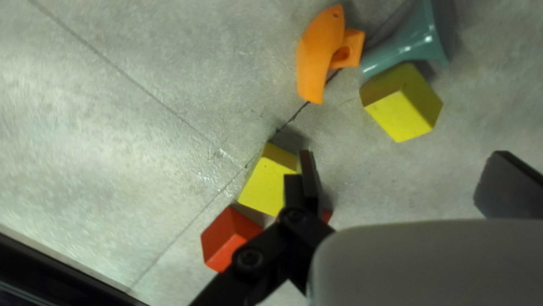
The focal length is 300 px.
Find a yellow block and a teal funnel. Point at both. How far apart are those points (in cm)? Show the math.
Yellow block: pixel (402, 103), depth: about 19.0 cm
Teal funnel: pixel (421, 39), depth: about 17.9 cm
Gap across the image: about 3.7 cm
Depth gap = 19.0 - 17.9 = 1.1 cm
Straight-line distance = sqrt(gap across the image^2 + depth gap^2) = sqrt(3.7^2 + 1.1^2) = 3.9 cm
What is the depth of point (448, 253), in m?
0.072
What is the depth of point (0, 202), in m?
0.231
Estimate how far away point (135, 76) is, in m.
0.204
